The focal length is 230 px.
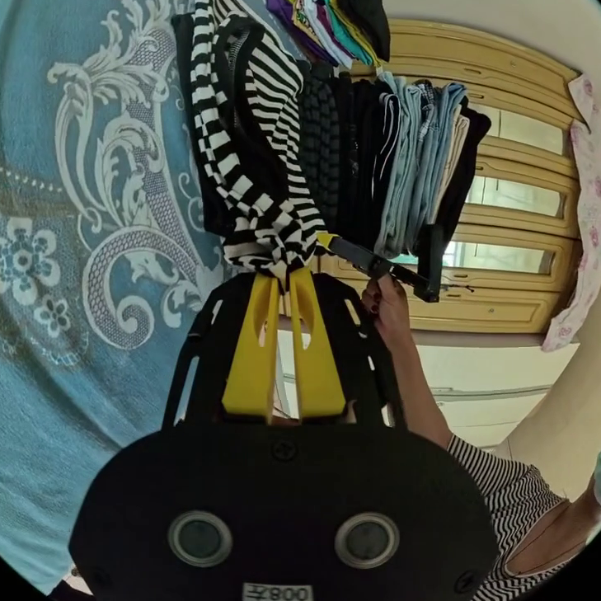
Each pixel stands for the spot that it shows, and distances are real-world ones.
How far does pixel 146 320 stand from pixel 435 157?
1.762ft

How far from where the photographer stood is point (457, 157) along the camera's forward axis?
0.362 metres

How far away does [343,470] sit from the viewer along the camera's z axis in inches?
1.87

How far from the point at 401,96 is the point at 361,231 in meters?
0.309

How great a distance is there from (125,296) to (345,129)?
1.482 ft

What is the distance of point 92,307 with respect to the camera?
0.096 m

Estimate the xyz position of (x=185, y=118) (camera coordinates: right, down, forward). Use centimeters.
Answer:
(-9.1, -14.4, 13.4)

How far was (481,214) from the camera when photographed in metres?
1.051

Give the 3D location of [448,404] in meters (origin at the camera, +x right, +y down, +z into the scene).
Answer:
(1.373, 0.984, 1.807)

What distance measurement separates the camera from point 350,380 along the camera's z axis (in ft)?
0.238

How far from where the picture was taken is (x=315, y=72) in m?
0.332

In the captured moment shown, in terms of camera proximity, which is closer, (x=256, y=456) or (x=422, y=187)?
(x=256, y=456)

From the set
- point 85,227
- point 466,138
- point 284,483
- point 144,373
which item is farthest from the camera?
point 466,138

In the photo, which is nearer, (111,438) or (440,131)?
(111,438)

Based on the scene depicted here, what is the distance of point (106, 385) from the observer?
0.105 meters

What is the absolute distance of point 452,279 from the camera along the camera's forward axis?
4.253 ft

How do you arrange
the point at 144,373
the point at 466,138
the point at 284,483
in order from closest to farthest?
the point at 284,483
the point at 144,373
the point at 466,138

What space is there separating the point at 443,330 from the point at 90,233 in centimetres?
181.7

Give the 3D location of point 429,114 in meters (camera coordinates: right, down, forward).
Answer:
(0.264, -0.352, 0.319)

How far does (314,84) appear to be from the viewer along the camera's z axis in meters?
0.316

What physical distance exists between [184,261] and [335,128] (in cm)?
39.3

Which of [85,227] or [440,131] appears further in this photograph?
[440,131]

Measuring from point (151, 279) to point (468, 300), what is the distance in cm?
171.3
